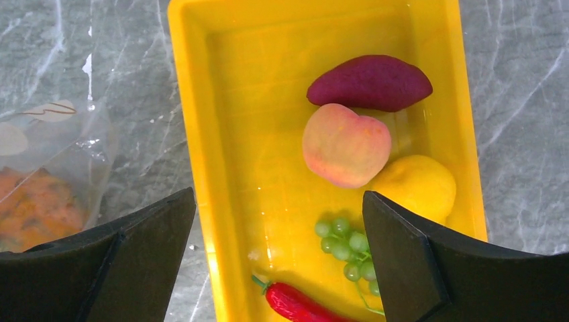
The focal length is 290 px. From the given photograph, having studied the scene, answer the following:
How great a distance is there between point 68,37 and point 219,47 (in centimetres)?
16.7

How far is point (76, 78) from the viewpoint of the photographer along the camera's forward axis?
314mm

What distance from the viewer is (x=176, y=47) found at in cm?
25.0

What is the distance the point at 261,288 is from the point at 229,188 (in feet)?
0.366

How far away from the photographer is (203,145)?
256 mm

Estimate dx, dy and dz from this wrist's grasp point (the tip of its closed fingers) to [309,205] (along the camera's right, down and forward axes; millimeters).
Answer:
(27, 31, 164)

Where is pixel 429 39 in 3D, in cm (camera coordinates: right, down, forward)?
(13.3, -11.4, 27.4)

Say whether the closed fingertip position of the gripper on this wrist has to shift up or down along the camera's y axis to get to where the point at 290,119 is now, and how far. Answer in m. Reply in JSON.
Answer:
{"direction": "up", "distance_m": 0.061}

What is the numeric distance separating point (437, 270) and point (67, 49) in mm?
397

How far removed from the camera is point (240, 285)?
0.295 m

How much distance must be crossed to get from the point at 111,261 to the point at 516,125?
1.238 feet

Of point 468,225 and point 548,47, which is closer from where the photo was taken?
point 468,225

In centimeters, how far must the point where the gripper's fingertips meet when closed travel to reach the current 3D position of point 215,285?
15.4

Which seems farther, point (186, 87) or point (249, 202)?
point (249, 202)

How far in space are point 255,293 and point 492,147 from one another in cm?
30.0

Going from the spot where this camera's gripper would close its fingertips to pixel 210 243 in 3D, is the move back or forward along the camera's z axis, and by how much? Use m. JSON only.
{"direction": "forward", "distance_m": 0.105}

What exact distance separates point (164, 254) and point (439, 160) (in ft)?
0.889

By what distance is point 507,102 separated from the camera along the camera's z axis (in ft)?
1.011

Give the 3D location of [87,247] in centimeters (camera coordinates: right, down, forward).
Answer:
(-5.2, 2.2, 7.4)

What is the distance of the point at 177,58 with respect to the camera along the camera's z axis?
0.250 meters

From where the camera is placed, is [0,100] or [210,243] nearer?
[210,243]

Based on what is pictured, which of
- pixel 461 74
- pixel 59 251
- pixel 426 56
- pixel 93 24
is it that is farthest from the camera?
pixel 93 24

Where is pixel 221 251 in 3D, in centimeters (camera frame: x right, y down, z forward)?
(-6.1, 8.3, 26.1)

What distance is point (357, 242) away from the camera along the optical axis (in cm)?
27.9

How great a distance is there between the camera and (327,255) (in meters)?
0.315

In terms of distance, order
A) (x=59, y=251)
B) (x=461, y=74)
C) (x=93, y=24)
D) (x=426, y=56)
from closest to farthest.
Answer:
(x=59, y=251), (x=461, y=74), (x=426, y=56), (x=93, y=24)

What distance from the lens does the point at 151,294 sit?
4.06 inches
